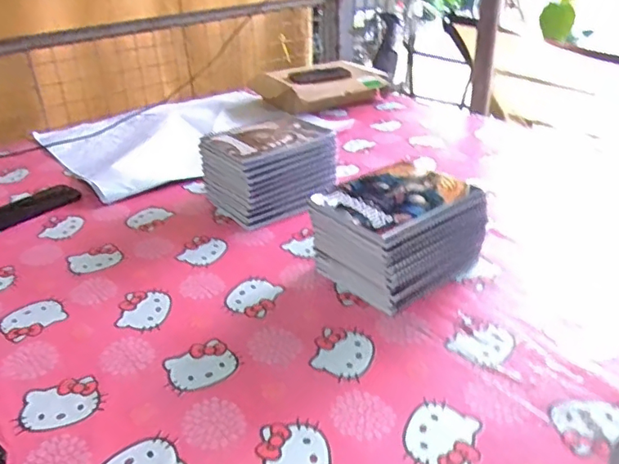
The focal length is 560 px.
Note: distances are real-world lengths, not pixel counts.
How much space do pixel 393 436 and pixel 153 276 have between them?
44.4 centimetres

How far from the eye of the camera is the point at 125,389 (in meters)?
0.623

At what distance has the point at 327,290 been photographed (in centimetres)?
77.2

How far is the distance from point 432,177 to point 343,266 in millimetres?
189

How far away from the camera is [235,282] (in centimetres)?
80.2

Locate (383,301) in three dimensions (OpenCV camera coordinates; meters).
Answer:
(0.096, 0.089, 0.716)

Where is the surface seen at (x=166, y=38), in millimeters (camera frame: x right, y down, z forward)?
(-407, -549, 1580)

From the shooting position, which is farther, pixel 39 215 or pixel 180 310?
pixel 39 215

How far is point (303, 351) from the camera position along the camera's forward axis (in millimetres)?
663

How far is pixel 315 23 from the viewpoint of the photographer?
6.695 ft

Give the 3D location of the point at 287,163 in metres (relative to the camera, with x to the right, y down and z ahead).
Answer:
(-0.038, -0.117, 0.953)

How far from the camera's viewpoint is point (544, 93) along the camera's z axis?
1878 millimetres

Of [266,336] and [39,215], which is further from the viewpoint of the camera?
[39,215]

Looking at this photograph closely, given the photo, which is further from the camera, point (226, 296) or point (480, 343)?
point (226, 296)

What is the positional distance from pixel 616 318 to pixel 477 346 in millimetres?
198

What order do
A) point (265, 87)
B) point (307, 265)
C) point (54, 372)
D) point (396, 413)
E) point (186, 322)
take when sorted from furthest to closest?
point (265, 87)
point (307, 265)
point (186, 322)
point (54, 372)
point (396, 413)

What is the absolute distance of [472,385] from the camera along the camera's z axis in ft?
1.996

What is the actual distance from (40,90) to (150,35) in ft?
1.064

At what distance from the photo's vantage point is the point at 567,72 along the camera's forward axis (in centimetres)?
180.9

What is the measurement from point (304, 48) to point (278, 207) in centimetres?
113.5

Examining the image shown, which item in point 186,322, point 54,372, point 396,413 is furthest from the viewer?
point 186,322

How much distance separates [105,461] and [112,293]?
0.318 metres

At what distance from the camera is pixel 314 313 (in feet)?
2.386
